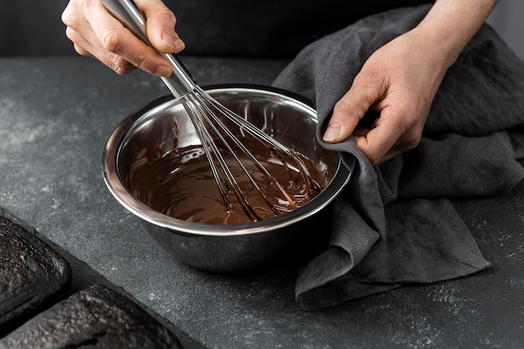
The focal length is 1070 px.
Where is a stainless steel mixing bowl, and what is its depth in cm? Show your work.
Pixel: (238, 236)
Edges: (102, 163), (338, 191)
Apparent span = √((338 - 102)² + (191 - 163)²) = 238 px
Actual span ≈ 19.5 cm
Distance = focal length · actual span / apparent span = 1070 · 19.5 / 238 = 87.7 cm
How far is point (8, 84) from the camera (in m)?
1.17
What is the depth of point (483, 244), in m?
0.91
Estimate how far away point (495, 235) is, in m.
0.92
